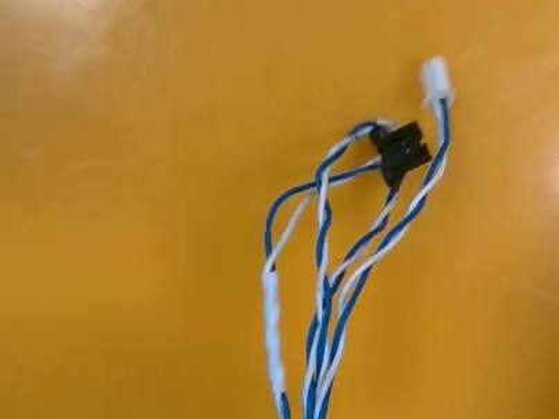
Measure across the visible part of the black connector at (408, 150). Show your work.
Physical size ≈ 1.0 cm
Edge pixels: (380, 161), (426, 145)
Size in pixels = √((426 − 380)² + (161 − 145)²) = 49 px
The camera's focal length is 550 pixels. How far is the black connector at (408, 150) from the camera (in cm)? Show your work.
Depth = focal length × physical size ÷ size in pixels = 550 × 1.0 ÷ 49 = 11.2 cm
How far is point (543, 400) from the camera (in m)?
0.134
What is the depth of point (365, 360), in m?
0.131
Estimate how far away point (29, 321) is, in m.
0.128
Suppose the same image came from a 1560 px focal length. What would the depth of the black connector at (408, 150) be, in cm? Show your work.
Depth = focal length × physical size ÷ size in pixels = 1560 × 1.0 ÷ 49 = 31.8 cm
